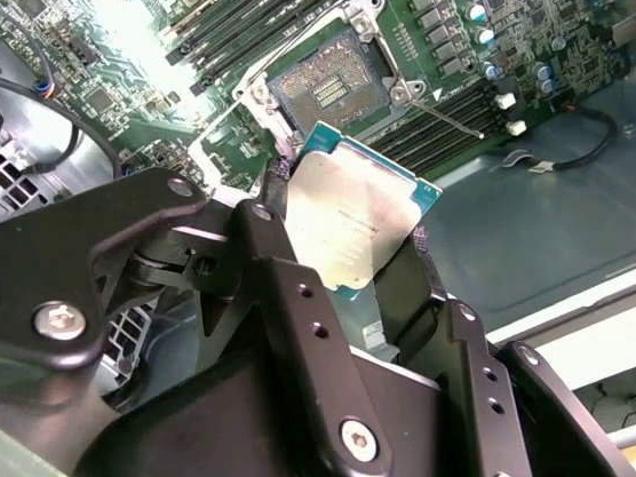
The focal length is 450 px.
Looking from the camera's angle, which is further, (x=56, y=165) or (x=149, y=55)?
(x=56, y=165)

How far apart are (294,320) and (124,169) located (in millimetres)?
260

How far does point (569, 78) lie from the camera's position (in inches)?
11.13

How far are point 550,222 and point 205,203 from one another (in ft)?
0.633

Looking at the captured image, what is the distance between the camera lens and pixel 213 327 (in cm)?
10.6

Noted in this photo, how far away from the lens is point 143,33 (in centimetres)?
25.6

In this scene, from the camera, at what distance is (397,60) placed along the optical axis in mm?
272

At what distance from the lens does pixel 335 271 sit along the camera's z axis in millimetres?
156

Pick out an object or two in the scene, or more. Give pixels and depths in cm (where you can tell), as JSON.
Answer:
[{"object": "cpu", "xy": [357, 221], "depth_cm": 14.6}, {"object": "thin lever wire", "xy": [460, 125]}]

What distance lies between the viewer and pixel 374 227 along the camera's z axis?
0.147 m

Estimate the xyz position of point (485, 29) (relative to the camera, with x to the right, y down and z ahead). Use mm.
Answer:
(95, -118, 259)

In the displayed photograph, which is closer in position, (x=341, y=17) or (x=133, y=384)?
(x=341, y=17)

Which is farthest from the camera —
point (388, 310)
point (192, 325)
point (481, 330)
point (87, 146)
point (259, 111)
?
point (192, 325)

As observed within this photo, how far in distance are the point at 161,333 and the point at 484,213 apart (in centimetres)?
26.6

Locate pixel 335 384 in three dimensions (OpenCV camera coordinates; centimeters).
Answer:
(0.3, 2.3, 6.9)

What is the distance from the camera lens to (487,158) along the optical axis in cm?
30.6

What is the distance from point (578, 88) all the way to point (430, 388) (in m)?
0.268

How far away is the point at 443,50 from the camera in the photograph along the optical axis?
265mm
